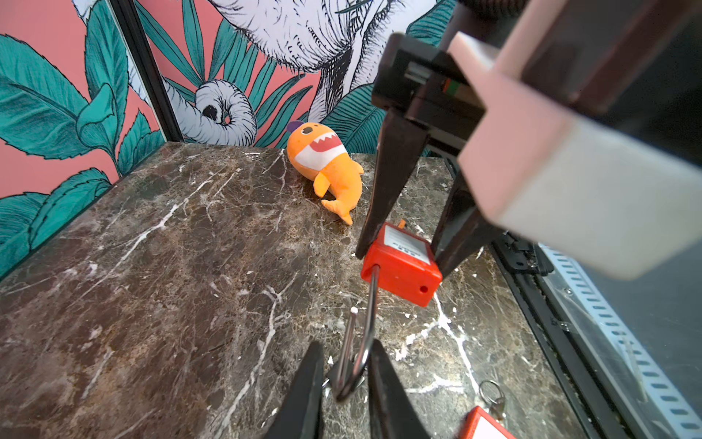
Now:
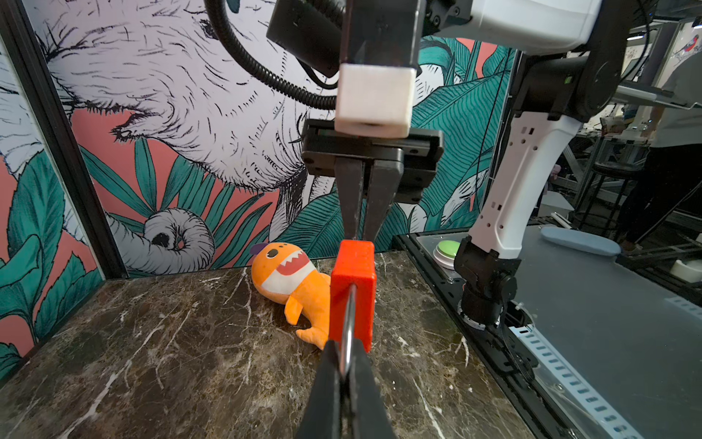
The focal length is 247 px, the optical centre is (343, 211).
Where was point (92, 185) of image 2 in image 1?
[148, 45]
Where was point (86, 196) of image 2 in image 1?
[144, 56]
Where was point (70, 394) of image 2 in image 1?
[146, 211]
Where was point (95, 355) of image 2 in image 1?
[161, 190]
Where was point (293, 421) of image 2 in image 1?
[311, 262]
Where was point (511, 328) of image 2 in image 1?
[536, 240]
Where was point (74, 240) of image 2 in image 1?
[138, 98]
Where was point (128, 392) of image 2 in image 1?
[186, 218]
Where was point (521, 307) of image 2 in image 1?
hidden
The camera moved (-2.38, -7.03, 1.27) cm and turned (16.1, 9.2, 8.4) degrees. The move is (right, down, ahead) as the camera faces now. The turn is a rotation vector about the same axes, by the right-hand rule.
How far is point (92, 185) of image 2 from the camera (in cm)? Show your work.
Match in image 1: (148, 45)
Lens distortion: small, but non-square pixels can throw off triangulation
Depth ≈ 53.8 cm
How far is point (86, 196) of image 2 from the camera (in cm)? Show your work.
Match in image 1: (144, 56)
Lens distortion: small, but non-square pixels can throw off triangulation
Depth ≈ 52.9 cm
